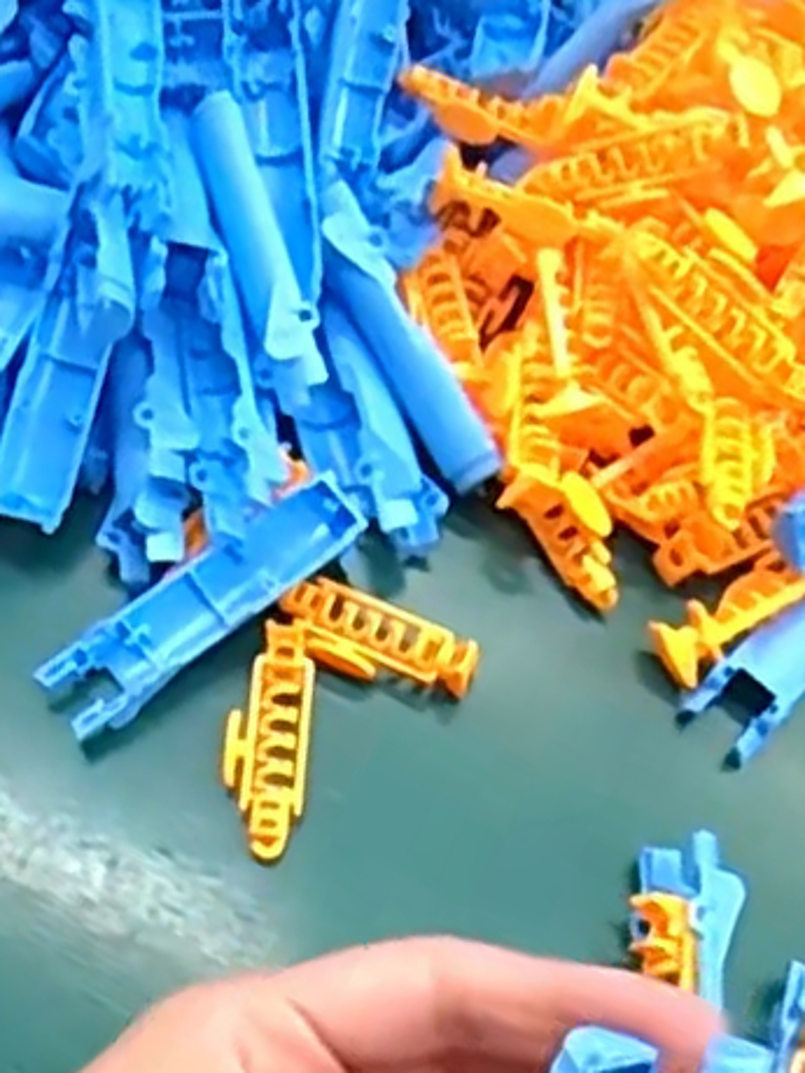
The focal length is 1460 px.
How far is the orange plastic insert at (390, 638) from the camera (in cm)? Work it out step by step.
Endpoints: (278, 601), (470, 684)
Real size ≈ 4.6 cm
Apparent size = √((470 - 278)² + (684 - 601)²) = 209 px
Distance = focal length × real size / apparent size = 1460 × 4.6 / 209 = 32.1 cm
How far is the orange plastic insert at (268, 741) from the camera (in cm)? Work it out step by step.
Endpoints: (277, 620), (255, 860)
Real size ≈ 5.2 cm
Apparent size = √((277 - 255)² + (860 - 620)²) = 241 px
Distance = focal length × real size / apparent size = 1460 × 5.2 / 241 = 31.5 cm
